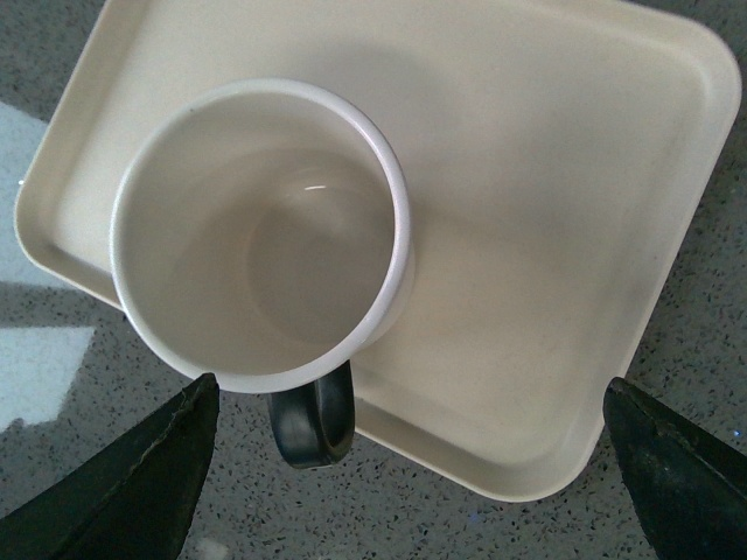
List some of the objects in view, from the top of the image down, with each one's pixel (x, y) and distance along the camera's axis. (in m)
1. beige plastic tray: [558, 158]; 0.211 m
2. white mug: [260, 235]; 0.225 m

